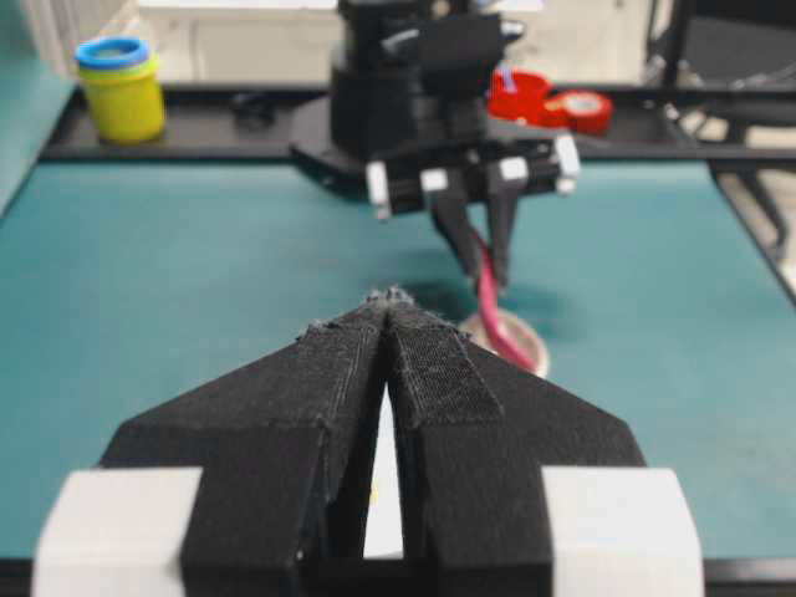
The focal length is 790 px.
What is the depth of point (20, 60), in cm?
72.5
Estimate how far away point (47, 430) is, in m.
0.474
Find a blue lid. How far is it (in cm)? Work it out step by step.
Position in the image: (91, 60)
Edge pixels: (76, 52), (148, 52)
Span in the image = 148 - 76 = 72 px
Actual span ≈ 6.5 cm
Distance = focal length × actual span / span in the image = 790 × 6.5 / 72 = 71.3 cm
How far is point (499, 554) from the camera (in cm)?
5.3
